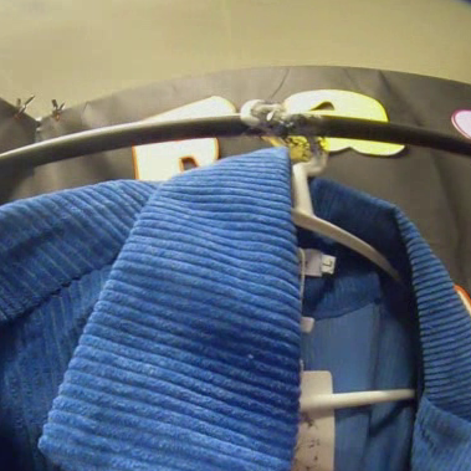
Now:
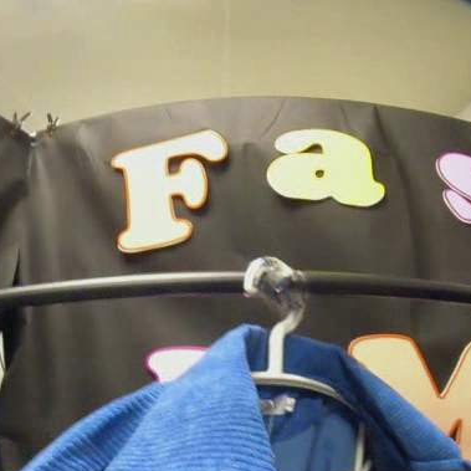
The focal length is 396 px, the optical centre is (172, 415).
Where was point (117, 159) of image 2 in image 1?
hidden
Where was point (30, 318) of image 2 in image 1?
hidden
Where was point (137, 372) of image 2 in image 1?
hidden
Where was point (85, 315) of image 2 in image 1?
hidden
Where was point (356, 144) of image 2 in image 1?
[367, 101]
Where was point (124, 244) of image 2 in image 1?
hidden
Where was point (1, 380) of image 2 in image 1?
hidden
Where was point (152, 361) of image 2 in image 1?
hidden
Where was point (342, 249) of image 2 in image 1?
hidden
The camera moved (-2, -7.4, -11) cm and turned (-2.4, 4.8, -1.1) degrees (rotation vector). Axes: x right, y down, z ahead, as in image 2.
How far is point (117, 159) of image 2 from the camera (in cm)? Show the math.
Match in image 1: hidden, so can't triangulate
Depth ≈ 75.1 cm
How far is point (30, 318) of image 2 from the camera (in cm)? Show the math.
Match in image 1: hidden, so can't triangulate
Depth ≈ 78.6 cm
